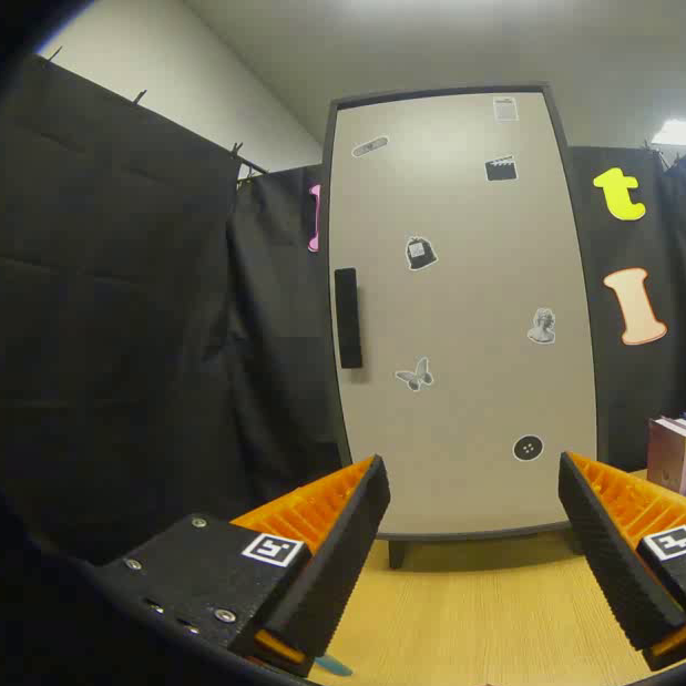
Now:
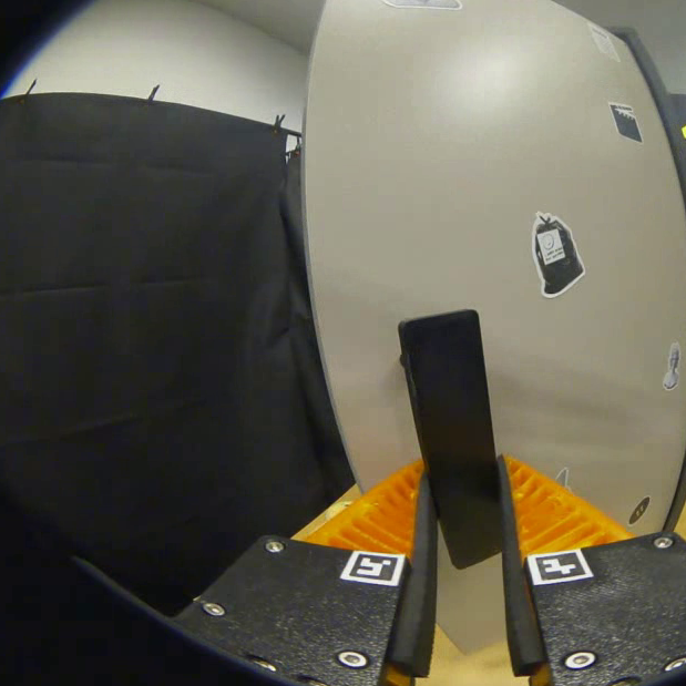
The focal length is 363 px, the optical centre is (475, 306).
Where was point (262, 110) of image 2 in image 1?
[222, 134]
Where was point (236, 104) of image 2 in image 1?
[202, 124]
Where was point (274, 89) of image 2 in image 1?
[235, 115]
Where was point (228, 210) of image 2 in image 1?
[189, 227]
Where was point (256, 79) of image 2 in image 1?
[221, 102]
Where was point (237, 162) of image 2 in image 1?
[200, 186]
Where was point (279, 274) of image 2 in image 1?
[226, 288]
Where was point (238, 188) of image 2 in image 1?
[198, 210]
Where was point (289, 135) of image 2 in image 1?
[243, 164]
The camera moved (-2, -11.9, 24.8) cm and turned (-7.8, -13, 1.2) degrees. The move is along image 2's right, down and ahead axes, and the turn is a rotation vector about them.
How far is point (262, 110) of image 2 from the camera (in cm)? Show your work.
Same point in image 1: (222, 134)
Lens distortion: too large to triangulate
Depth by eye ≈ 145.2 cm
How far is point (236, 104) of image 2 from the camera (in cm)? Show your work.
Same point in image 1: (202, 124)
Lens distortion: too large to triangulate
Depth by eye ≈ 127.7 cm
